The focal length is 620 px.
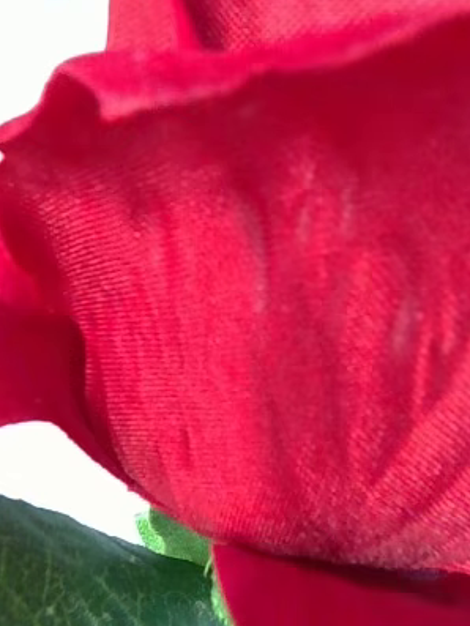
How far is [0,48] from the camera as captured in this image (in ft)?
0.671

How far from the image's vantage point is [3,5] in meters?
0.204

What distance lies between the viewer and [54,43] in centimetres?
20.7

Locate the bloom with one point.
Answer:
[339,260]

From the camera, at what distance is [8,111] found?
20.6cm
